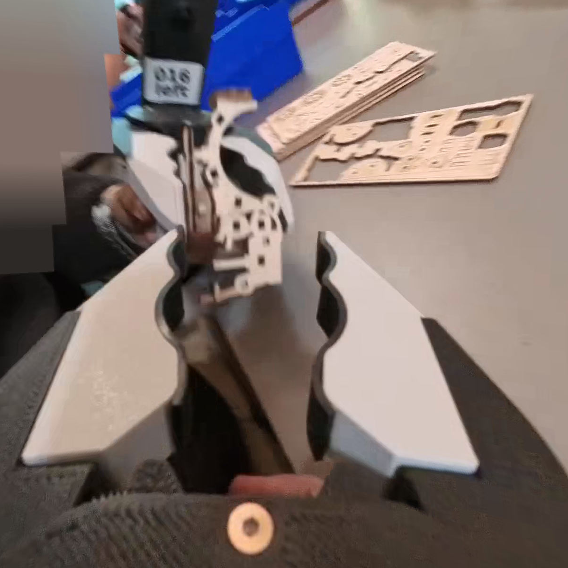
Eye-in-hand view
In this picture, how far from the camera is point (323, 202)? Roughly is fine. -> Looks like 0.31 metres.
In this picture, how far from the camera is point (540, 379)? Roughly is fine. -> Looks like 0.16 metres.
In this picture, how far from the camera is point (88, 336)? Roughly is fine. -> Looks like 0.08 metres.
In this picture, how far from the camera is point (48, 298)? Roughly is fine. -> Looks like 0.28 metres.
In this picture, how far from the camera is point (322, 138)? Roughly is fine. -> Looks like 0.38 metres.
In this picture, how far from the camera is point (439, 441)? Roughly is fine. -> Looks like 0.07 metres.
